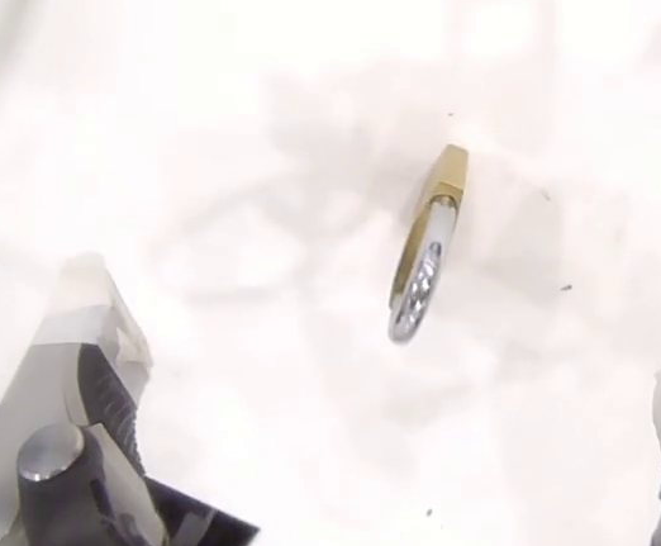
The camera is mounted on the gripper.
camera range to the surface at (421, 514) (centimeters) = 27
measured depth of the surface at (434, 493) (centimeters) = 26
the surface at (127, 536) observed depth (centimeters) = 8
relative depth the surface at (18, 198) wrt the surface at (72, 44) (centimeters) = 4
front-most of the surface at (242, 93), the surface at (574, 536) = surface at (242, 93)
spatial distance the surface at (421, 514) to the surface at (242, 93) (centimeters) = 19
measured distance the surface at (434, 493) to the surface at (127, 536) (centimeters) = 21
